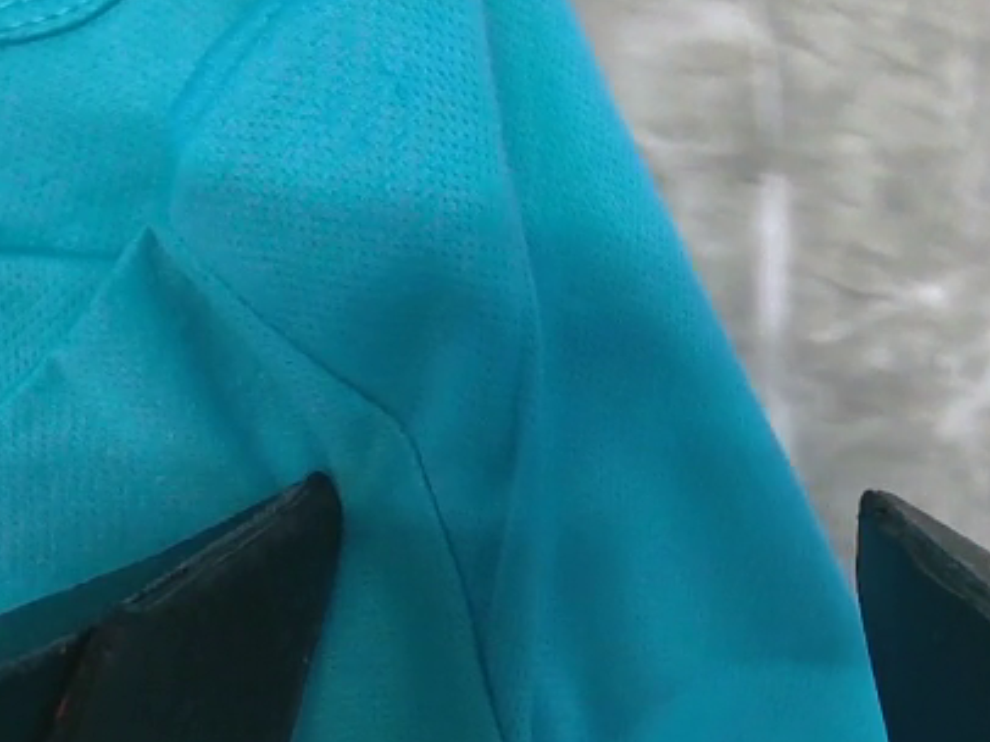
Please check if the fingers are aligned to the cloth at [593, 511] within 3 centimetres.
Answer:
yes
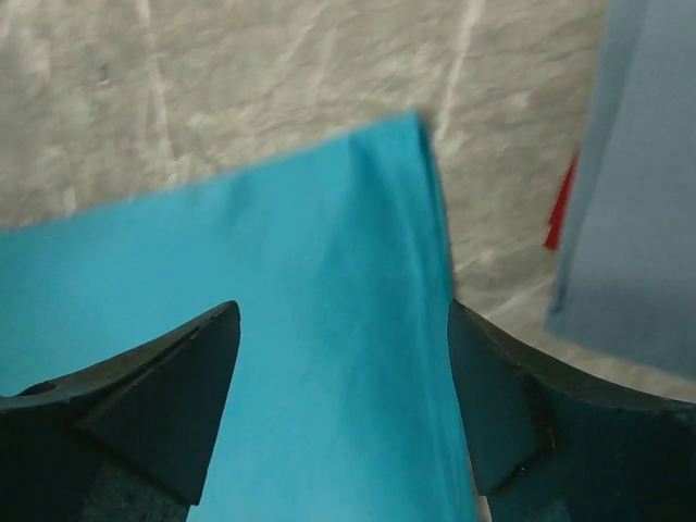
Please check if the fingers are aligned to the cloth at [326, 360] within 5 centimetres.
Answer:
no
